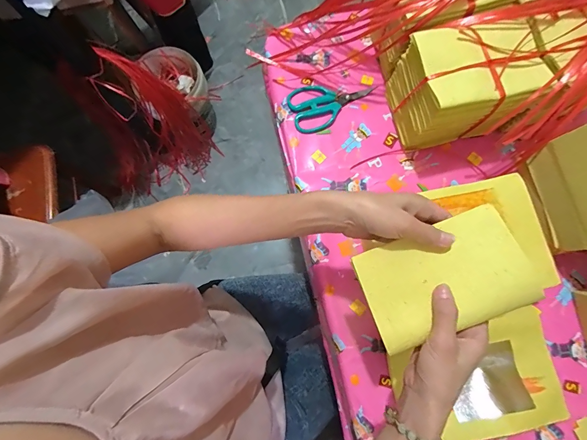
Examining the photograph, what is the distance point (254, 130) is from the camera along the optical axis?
4.387 ft

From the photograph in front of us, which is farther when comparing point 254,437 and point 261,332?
point 261,332

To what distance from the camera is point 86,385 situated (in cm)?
19.8

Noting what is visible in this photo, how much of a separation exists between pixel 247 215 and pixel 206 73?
4.105ft

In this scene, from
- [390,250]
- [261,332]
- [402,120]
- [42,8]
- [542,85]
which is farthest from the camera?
[42,8]

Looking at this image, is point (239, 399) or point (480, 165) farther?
point (480, 165)

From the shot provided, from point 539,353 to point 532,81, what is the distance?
0.38 metres

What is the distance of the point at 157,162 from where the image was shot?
1298mm

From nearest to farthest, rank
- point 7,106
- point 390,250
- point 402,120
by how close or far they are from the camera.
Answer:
1. point 390,250
2. point 402,120
3. point 7,106

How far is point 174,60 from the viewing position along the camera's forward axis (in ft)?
3.78

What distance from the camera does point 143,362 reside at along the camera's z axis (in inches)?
9.18

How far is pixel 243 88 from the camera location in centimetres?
137.3

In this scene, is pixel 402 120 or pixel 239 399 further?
pixel 402 120

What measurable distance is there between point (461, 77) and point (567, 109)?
0.17 meters

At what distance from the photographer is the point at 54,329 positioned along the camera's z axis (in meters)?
0.20

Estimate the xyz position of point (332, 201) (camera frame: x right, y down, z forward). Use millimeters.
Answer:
(39, -19, 317)

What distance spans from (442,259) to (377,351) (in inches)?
7.71

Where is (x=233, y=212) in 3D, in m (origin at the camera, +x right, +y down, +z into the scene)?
(-0.067, -0.008, 0.352)

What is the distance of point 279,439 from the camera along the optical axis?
1.643 ft

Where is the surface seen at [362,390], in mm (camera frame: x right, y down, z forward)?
(97, 240, 441)

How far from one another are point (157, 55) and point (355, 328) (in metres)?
1.16

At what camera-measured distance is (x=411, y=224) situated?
0.31m

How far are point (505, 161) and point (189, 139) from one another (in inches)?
43.12
